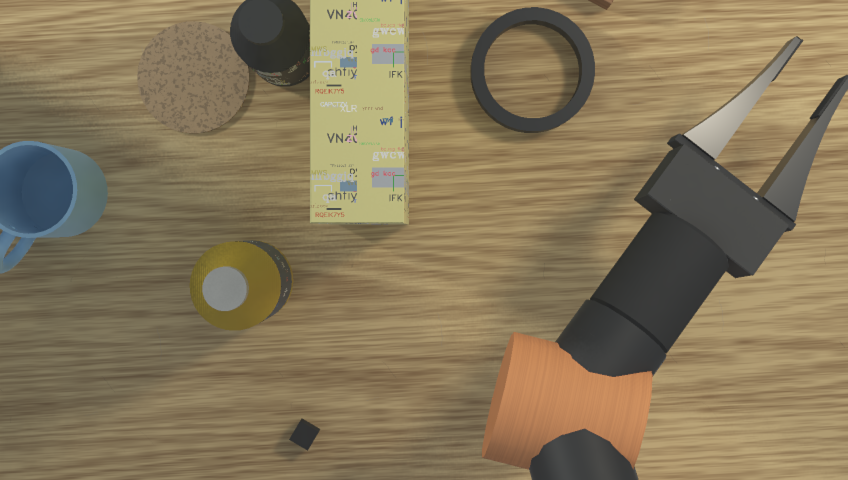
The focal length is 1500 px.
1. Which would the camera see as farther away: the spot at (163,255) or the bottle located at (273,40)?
the spot at (163,255)
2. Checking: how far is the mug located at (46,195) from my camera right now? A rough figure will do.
118cm
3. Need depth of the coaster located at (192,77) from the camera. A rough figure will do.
118cm
